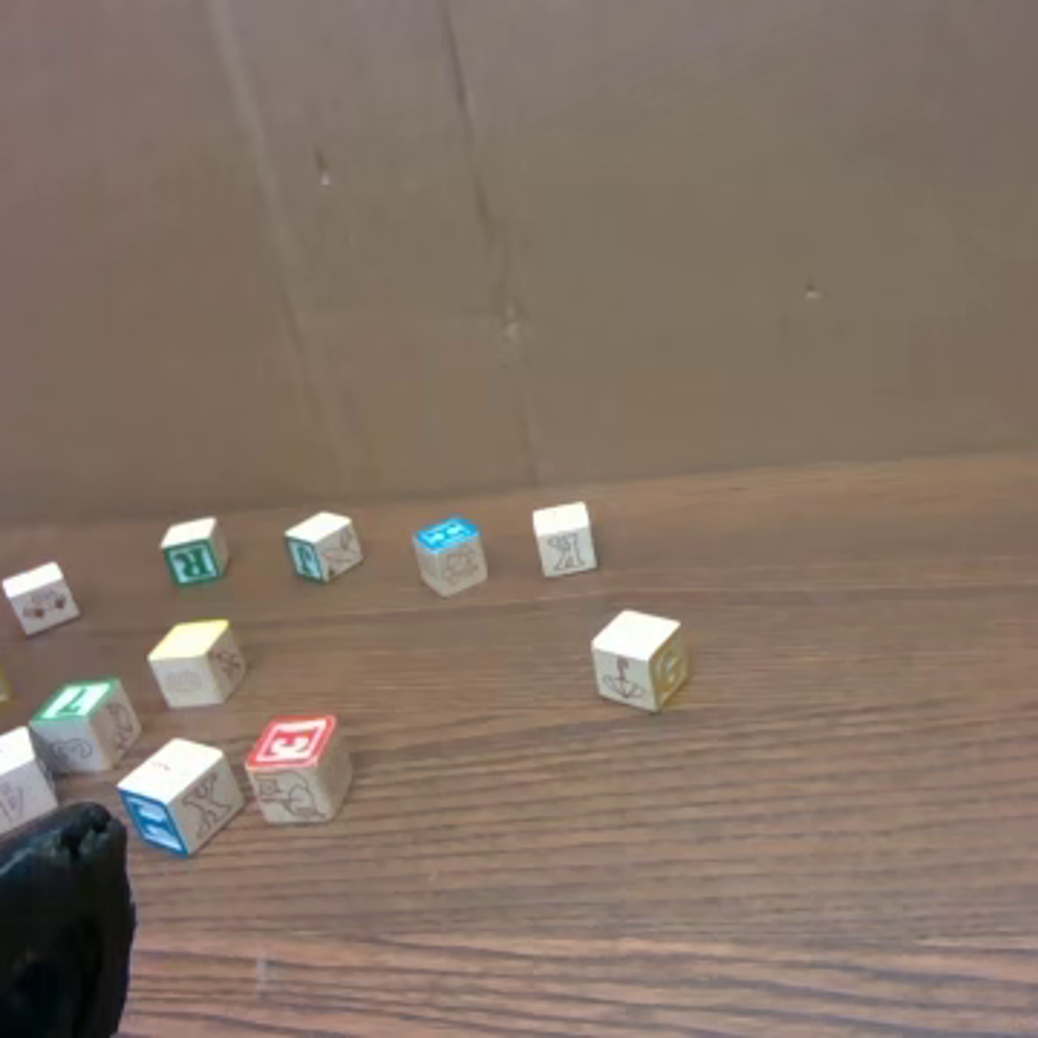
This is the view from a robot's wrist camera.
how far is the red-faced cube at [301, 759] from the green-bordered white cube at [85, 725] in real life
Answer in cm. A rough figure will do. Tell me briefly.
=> Best guess: 13 centimetres.
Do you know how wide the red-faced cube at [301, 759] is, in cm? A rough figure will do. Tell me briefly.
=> 4 centimetres or so.
